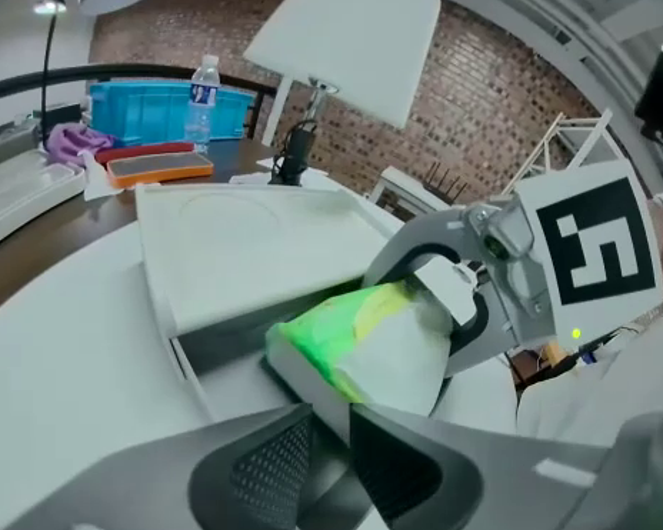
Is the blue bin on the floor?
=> No, the blue bin is up on the dark tabletop.
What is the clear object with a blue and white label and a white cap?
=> It is a plastic bottle.
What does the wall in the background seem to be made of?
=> It seems to be made of brick.
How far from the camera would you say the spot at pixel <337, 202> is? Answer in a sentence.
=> The image puts the spot at pixel <337, 202> at a depth of 0.285 m.
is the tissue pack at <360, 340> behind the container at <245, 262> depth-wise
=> No
